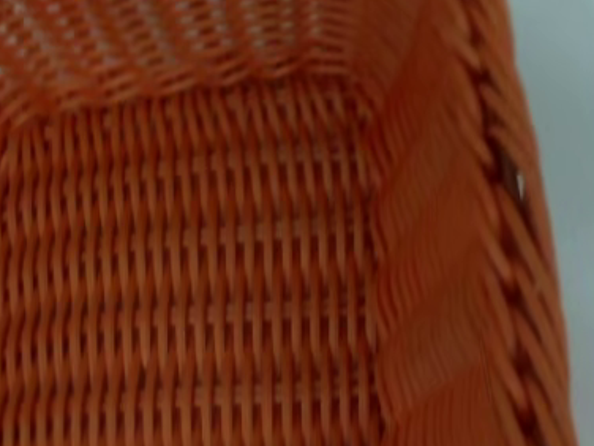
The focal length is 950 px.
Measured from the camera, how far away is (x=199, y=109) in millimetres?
339

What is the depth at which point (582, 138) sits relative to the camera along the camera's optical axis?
322 mm

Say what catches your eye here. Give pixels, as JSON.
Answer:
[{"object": "basket", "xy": [184, 302]}]

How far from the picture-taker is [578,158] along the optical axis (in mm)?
320

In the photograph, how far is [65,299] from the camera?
323mm

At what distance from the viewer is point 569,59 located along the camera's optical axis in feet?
1.090

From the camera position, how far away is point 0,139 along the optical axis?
346 millimetres

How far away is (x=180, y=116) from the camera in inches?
13.35

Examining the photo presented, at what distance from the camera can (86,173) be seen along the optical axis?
0.339m

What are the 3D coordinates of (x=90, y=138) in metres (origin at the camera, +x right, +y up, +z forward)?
(-0.074, 0.030, 0.343)

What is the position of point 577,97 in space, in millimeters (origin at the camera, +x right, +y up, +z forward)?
(96, 43, 328)
